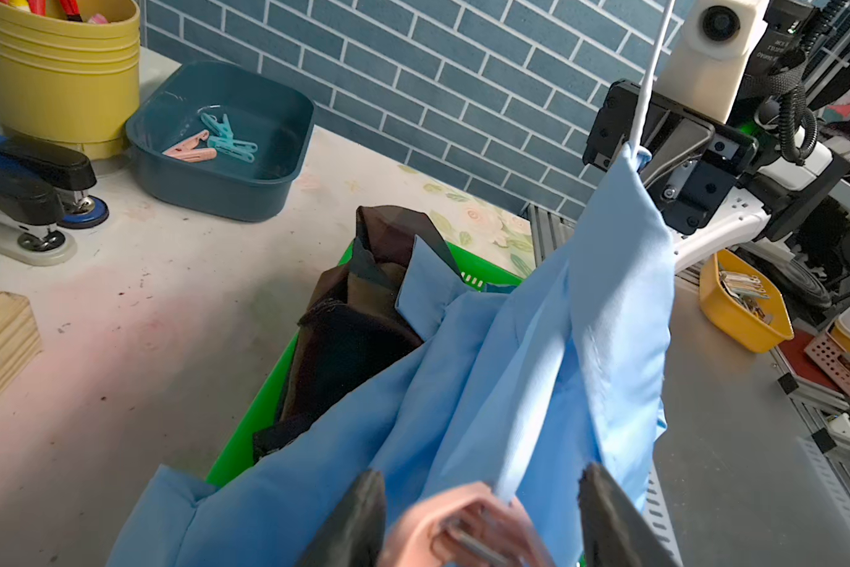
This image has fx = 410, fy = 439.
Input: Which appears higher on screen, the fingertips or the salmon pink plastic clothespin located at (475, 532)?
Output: the fingertips
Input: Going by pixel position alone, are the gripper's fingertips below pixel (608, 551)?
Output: no
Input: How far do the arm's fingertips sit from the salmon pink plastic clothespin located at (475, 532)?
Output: about 11 millimetres
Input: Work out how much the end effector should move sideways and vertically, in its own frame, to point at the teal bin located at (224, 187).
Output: 267 millimetres left, 65 millimetres down
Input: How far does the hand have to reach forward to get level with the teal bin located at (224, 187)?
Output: about 346 millimetres
